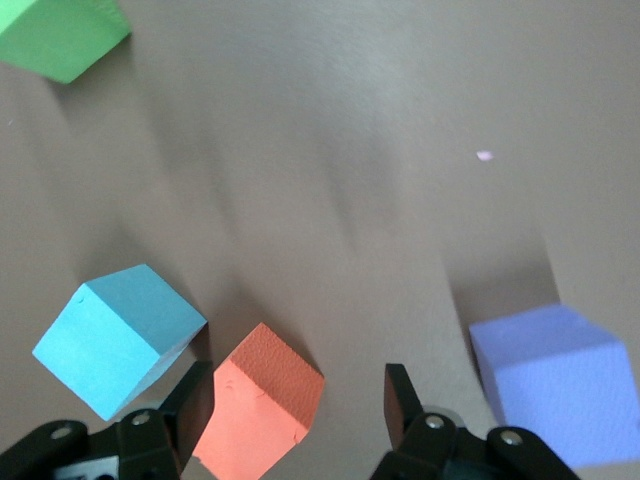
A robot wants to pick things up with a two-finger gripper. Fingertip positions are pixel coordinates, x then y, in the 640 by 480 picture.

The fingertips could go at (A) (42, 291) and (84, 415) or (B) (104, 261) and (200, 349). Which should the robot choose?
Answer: B

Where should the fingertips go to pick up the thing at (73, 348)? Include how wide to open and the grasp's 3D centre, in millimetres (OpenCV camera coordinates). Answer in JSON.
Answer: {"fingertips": [[94, 275], [162, 393]], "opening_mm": 89, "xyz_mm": [-127, 59, 252]}

